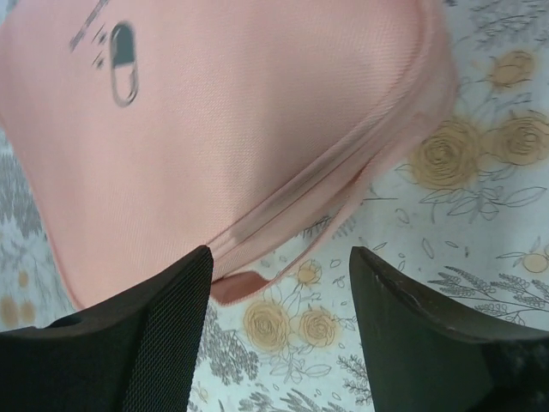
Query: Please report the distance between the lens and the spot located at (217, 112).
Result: Looks like 16.5 cm.
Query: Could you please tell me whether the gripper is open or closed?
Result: The gripper is open.
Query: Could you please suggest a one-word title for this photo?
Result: Fabric
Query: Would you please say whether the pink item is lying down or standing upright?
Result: The pink item is lying down on the patterned surface.
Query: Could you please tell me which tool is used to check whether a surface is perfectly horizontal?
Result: A spirit level
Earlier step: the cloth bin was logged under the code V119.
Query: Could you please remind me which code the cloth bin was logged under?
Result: The cloth bin was logged under the code V119.
